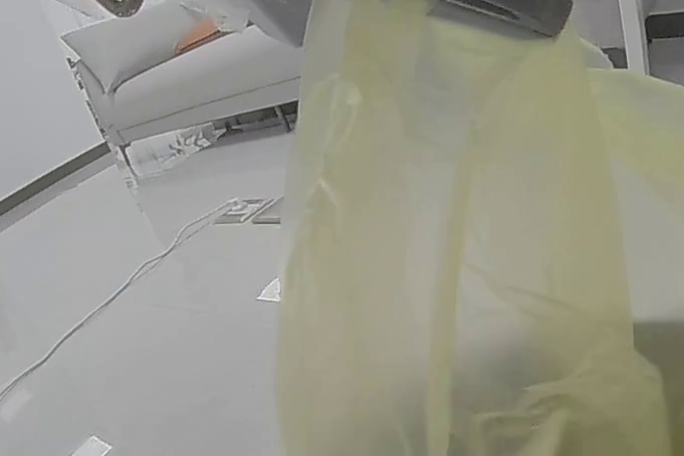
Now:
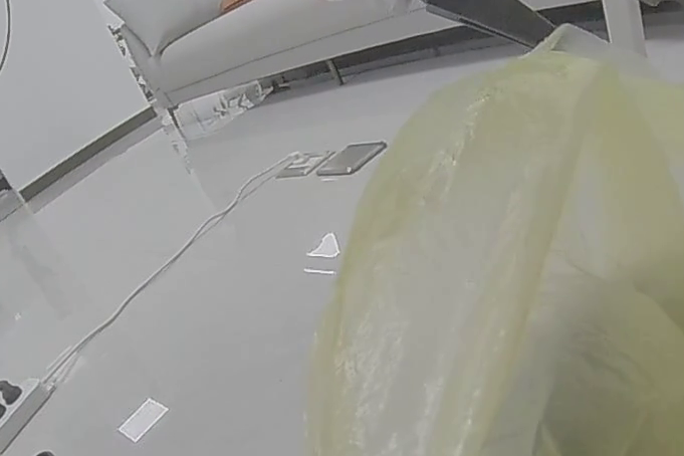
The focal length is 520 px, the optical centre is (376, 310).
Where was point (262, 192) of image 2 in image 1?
[200, 237]
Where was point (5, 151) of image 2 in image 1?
out of view
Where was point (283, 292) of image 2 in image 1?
[208, 340]
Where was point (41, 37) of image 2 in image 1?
[0, 66]
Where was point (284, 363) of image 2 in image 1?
[201, 411]
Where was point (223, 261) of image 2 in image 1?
[155, 306]
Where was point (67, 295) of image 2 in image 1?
[5, 332]
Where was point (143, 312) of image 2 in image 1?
[74, 354]
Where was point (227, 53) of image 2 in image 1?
[180, 94]
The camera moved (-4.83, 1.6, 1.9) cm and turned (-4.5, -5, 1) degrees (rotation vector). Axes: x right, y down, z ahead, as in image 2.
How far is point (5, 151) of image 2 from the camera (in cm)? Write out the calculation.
Match in image 1: out of view, so can't triangulate
Estimated depth ≈ 293.3 cm
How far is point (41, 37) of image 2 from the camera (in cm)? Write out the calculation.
Match in image 1: (0, 66)
Lens distortion: too large to triangulate
Estimated depth ≈ 284.3 cm
